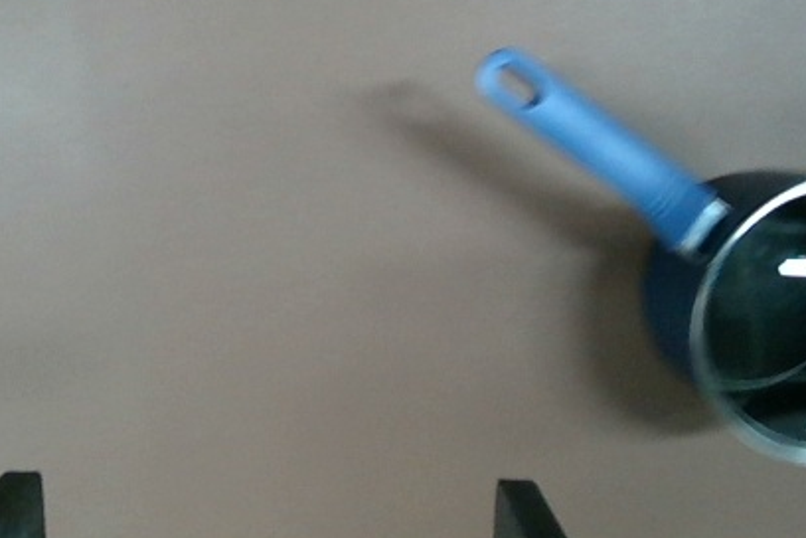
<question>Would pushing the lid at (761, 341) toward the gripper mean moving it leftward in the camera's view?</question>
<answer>yes</answer>
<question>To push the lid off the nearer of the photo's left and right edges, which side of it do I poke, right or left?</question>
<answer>left</answer>
